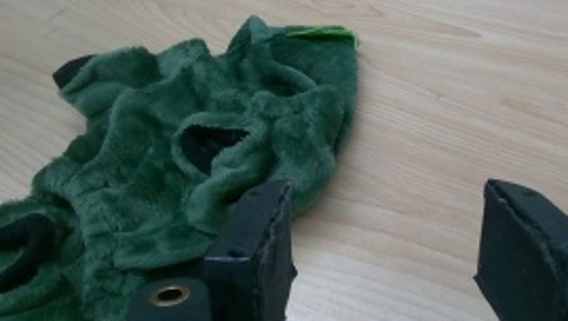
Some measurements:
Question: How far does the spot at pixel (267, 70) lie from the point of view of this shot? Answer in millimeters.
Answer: Close to 277 mm.

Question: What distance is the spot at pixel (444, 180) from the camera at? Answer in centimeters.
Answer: Approximately 21.8 cm.

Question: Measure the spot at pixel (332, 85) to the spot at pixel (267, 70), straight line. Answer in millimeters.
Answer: My estimate is 46 mm.

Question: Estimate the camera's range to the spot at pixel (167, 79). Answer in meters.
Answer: I'd estimate 0.294 m.

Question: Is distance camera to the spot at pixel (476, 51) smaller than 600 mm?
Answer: yes

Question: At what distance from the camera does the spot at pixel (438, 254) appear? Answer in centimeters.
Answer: I'd say 19.2 cm.

